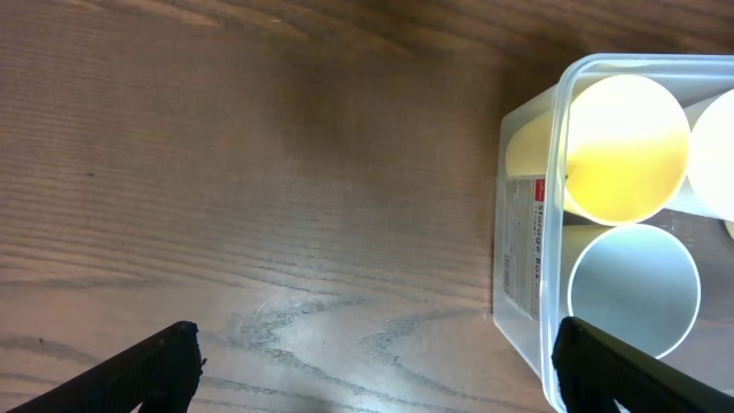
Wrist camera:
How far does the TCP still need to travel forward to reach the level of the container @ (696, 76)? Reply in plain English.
The remaining forward travel before the fingers are even with the container @ (696, 76) is 13.4 cm.
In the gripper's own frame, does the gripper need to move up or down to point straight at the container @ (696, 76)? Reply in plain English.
To aim directly at the container @ (696, 76), the end effector must shift, in its own frame, up.
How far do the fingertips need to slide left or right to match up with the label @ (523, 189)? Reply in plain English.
The lateral shift required before the jaws line up with the label @ (523, 189) is 9.3 cm right.
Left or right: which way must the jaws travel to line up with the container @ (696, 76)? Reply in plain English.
Aligning the TCP with the container @ (696, 76) requires a shift to the right.
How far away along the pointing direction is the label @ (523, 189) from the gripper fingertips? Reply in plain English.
To be level with the label @ (523, 189), the gripper must still advance 13.7 cm.
